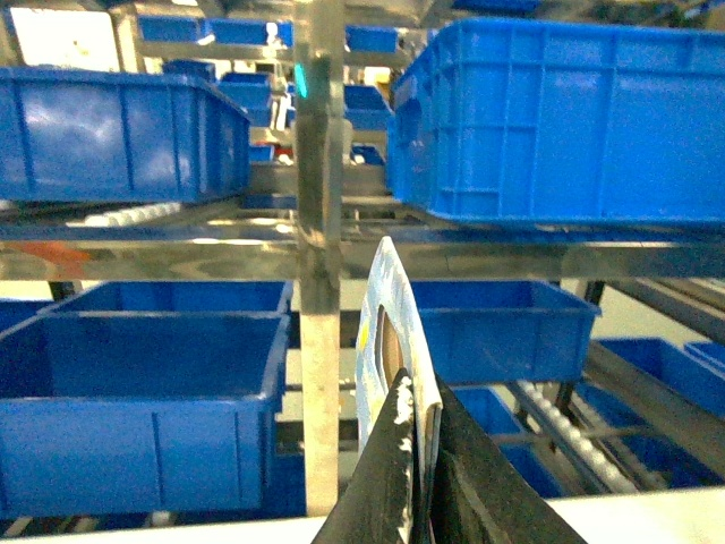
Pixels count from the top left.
Q: Pick the nearer of the surface at <698, 302> and the surface at <41, 184>.
A: surface at <41, 184>
Q: Which one is closer to the lens, the surface at <263, 428> or the surface at <431, 104>, in this image?
A: surface at <431, 104>
Q: Does the surface at <434, 115> lie beyond 0.22 metres of the camera?
A: yes
Q: Give me the range from the camera to the surface at <16, 113>. In metres, please. Roughly is fine. Leave out the unit.
A: 0.61
Q: Estimate the camera's range to the surface at <561, 146>. In metres, please. Roughly is fine. Leave out the unit.
A: 0.39
